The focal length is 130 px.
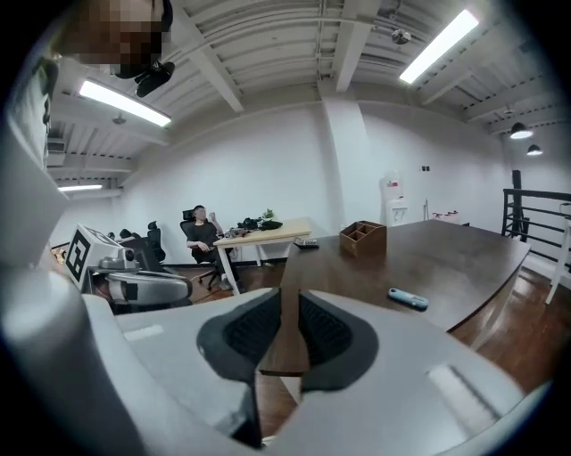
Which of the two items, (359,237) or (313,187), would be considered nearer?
(359,237)

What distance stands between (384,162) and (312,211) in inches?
56.65

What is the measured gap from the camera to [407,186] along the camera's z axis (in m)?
1.799

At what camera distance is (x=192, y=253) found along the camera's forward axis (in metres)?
1.773

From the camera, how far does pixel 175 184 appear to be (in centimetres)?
213.9

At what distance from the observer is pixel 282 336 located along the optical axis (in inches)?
9.68

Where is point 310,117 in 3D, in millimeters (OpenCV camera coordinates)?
(362, -1701, 1762)

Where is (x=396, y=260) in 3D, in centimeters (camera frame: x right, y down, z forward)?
(41.5, 12.9, 43.0)

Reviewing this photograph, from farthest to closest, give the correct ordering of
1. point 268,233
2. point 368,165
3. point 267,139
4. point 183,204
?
point 183,204
point 267,139
point 368,165
point 268,233

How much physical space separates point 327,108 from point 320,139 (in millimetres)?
471

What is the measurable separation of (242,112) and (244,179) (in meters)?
1.145

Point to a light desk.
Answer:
(263, 233)

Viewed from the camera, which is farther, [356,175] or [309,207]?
[309,207]

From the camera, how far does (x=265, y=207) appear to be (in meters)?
2.109

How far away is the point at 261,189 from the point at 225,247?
112.2 cm

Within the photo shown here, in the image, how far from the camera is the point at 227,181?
6.774ft

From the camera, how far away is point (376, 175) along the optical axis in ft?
6.050

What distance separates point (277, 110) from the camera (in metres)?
1.765
